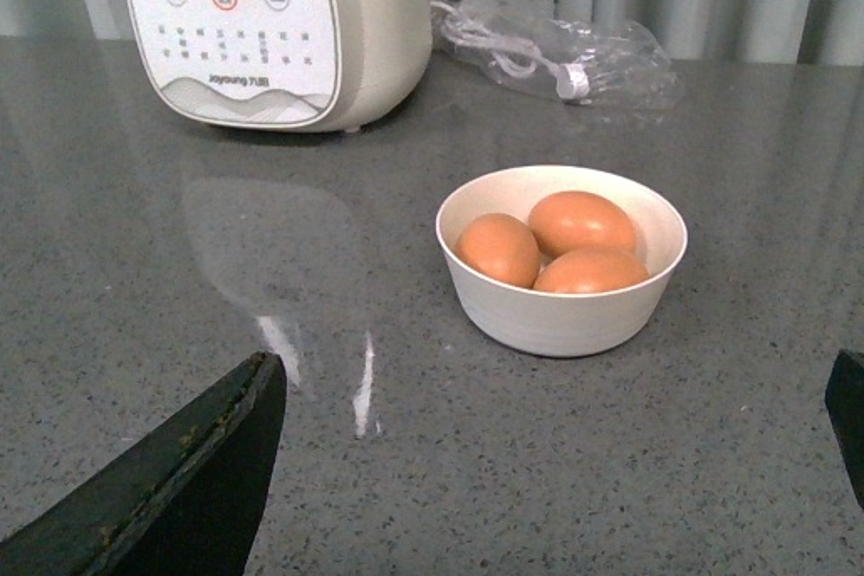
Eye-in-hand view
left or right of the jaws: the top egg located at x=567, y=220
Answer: right
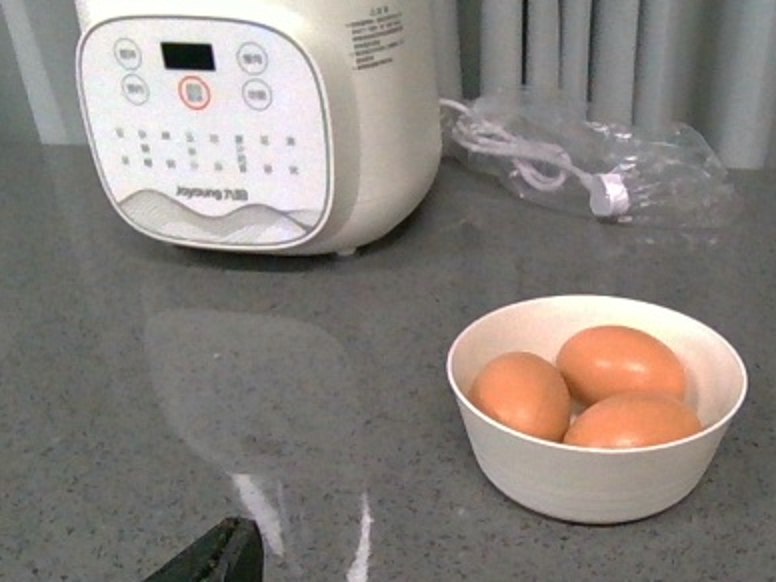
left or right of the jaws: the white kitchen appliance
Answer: left
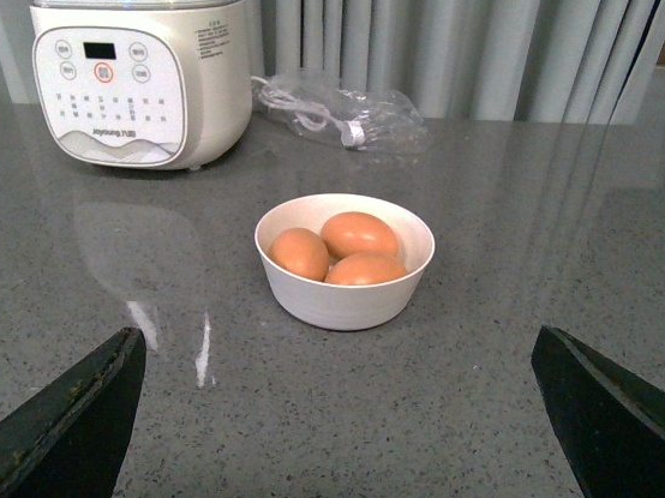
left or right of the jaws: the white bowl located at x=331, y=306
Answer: right
